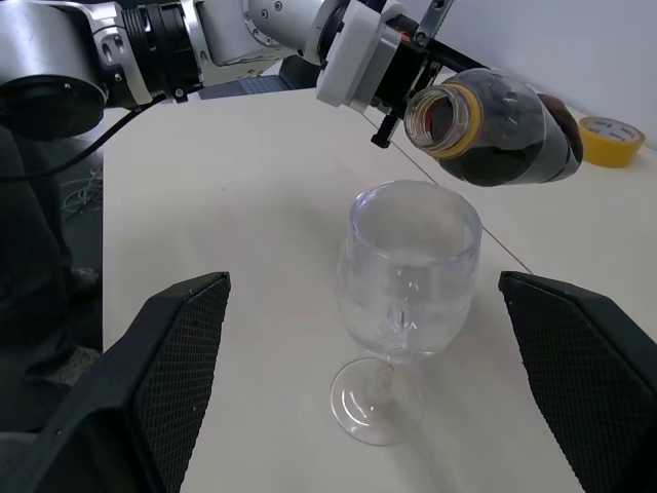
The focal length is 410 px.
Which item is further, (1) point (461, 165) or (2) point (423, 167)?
(2) point (423, 167)

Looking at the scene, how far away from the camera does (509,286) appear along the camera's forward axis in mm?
98

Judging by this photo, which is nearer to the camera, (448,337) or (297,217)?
(448,337)

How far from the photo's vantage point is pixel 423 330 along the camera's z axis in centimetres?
19.3

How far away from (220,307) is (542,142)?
0.169m

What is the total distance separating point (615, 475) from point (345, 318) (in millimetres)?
153

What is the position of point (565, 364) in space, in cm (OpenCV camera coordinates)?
(4.6, 2.2, 7.6)

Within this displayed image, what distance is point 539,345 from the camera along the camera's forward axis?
0.085 m

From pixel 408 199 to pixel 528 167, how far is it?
0.061 meters

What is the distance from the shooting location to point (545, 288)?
8.5cm

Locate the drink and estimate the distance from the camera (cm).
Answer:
[512,143], 18.4 cm

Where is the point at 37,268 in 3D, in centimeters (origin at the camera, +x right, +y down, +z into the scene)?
(-60.1, 4.2, 84.0)

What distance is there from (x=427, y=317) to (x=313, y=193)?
310 mm

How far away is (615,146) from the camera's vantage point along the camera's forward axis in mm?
534

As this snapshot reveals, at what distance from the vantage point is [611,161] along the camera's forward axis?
54.7 centimetres

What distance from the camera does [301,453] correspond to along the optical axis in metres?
0.261

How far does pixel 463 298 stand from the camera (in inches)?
7.66

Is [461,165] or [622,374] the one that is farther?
[461,165]
